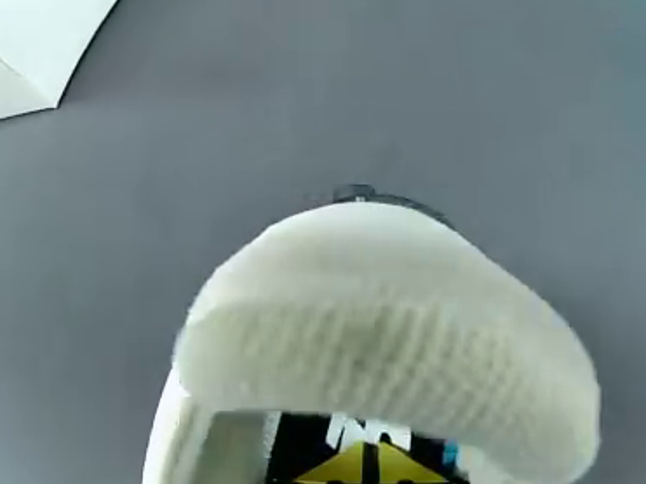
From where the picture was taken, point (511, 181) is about 14.6cm away.
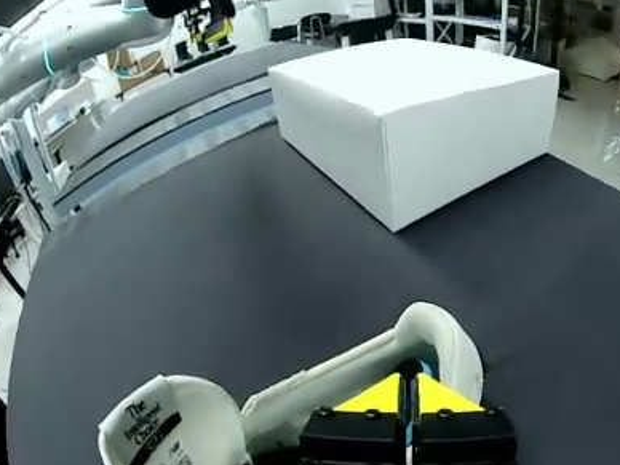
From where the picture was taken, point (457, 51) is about 45.7cm away.
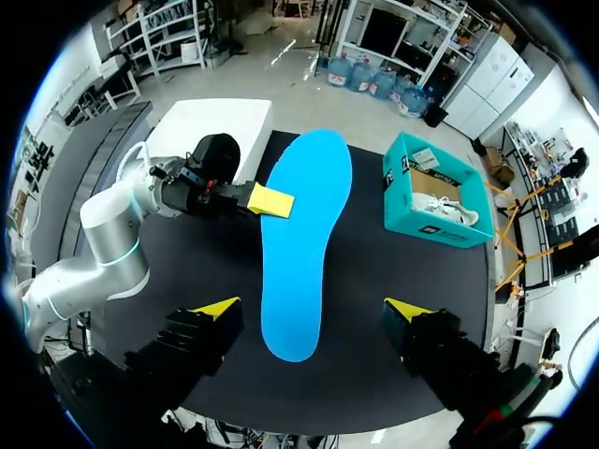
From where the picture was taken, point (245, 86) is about 178.8cm away.
